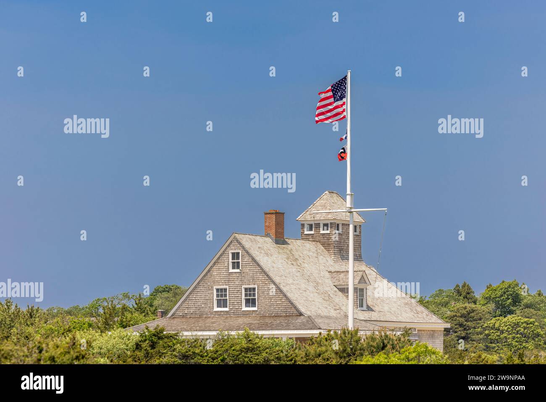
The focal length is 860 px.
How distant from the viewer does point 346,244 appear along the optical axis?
206ft

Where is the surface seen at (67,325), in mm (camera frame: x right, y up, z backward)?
(-13579, -8256, -56719)

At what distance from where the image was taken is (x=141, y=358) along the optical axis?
36.9 metres

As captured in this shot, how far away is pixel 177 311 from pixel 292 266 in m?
7.95

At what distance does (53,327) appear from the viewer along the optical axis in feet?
186

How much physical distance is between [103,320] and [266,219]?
1266 cm

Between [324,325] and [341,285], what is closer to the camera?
[324,325]

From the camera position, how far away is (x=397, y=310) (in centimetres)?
5834

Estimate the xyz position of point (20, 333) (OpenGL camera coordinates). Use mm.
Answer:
(-15469, -8115, -52562)

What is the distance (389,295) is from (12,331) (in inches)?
1000

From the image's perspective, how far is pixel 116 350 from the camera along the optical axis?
125 feet

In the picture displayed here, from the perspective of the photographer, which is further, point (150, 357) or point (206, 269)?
point (206, 269)

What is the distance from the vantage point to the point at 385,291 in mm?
60406

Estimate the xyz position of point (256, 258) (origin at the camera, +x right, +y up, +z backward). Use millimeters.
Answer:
(-992, -3503, -52562)

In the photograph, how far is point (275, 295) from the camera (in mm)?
51031

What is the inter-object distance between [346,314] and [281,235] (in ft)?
26.3

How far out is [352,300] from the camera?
43719 mm

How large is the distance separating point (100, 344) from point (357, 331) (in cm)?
1199

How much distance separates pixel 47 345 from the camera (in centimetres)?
1988
